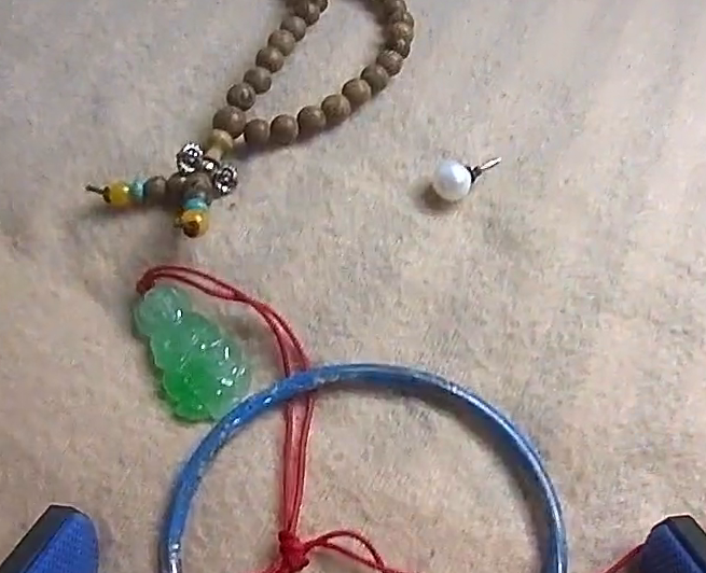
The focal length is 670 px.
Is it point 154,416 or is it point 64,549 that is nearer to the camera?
point 64,549

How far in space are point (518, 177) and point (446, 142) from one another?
1.8 centimetres

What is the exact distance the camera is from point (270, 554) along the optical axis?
10.8 cm

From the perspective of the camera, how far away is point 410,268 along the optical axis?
135 millimetres

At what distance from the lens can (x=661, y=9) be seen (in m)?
0.18

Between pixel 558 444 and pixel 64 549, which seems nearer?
pixel 64 549

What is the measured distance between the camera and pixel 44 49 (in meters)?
0.17

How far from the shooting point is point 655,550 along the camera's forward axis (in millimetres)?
99

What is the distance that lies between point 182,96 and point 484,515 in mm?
121

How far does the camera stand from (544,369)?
124 millimetres

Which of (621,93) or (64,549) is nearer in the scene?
(64,549)

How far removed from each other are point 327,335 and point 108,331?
0.04 metres

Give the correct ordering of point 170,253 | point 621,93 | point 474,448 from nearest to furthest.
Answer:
1. point 474,448
2. point 170,253
3. point 621,93

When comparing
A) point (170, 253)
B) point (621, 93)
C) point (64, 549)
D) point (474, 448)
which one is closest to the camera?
point (64, 549)

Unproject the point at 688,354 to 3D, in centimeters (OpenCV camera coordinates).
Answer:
(6.9, 1.4, 12.4)

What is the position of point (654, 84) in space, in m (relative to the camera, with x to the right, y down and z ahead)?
(0.082, -0.056, 0.161)

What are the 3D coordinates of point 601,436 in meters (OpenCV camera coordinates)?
(0.047, 0.028, 0.117)

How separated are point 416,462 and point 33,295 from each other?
8.8cm

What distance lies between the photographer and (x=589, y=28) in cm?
17.1

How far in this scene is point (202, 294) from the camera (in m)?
0.13

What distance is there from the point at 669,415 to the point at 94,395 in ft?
0.37

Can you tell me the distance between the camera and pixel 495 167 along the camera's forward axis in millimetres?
147

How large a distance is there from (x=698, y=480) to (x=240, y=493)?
87 millimetres
